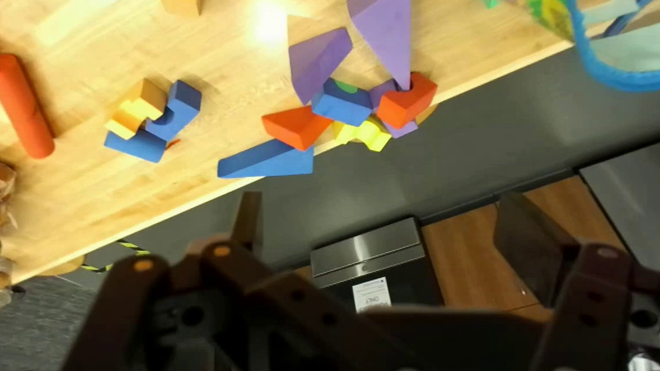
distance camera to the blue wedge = 64.0 cm
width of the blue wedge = 5.1 cm
